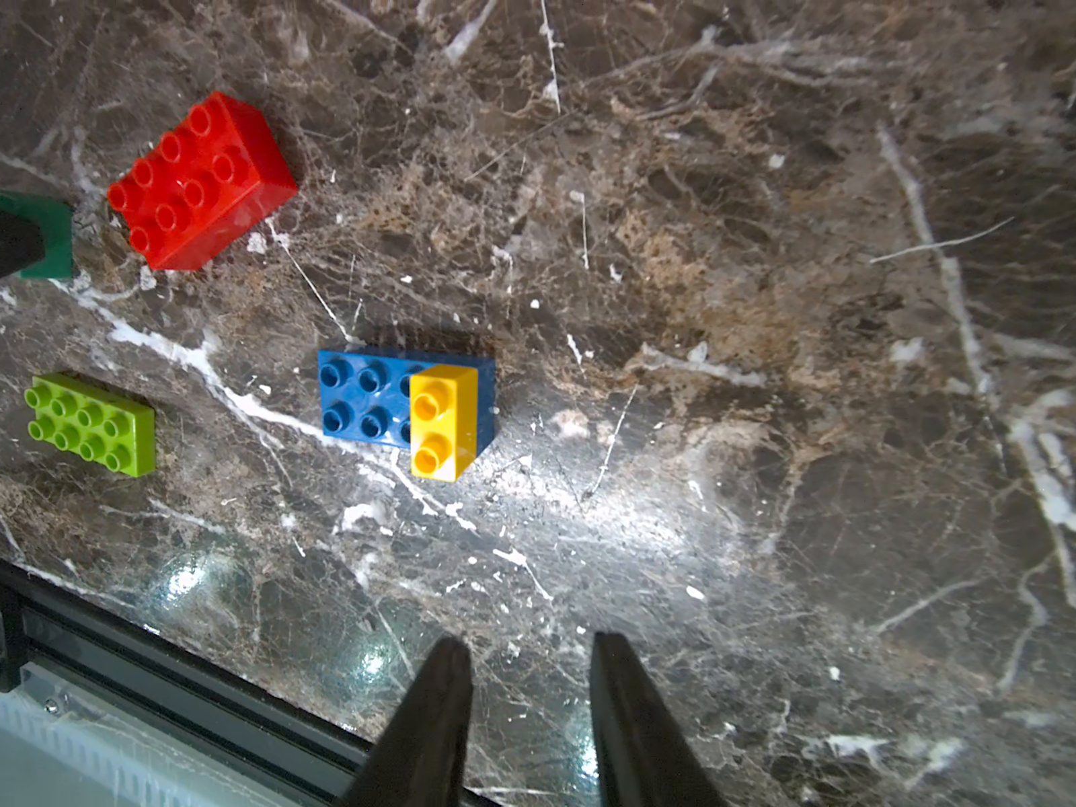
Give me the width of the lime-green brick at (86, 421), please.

approximately 1.3 inches

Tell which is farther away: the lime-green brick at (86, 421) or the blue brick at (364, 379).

the lime-green brick

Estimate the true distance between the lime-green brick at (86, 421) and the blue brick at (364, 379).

approximately 6.4 inches

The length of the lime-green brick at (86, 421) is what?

approximately 2.6 inches

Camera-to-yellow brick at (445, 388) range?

approximately 5.5 inches

